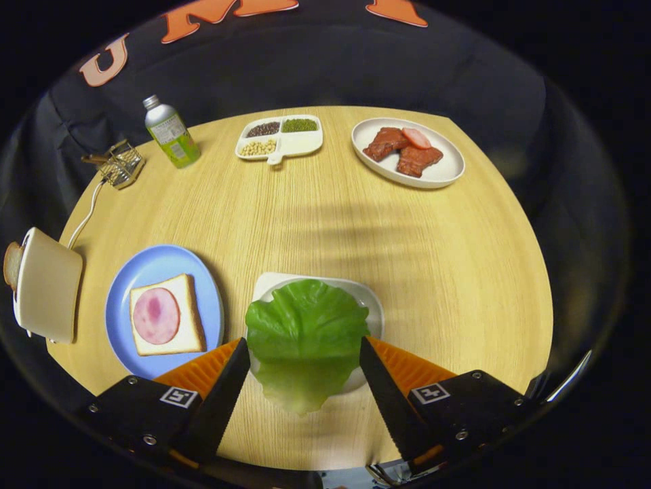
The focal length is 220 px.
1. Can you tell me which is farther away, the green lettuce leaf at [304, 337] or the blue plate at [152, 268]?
The blue plate.
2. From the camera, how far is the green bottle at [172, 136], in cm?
28cm.
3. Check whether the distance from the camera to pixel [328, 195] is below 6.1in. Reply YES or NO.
NO.
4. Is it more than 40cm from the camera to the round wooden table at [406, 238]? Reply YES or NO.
NO.
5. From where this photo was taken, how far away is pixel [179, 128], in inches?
11in.
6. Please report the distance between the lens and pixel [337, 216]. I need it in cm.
29cm.
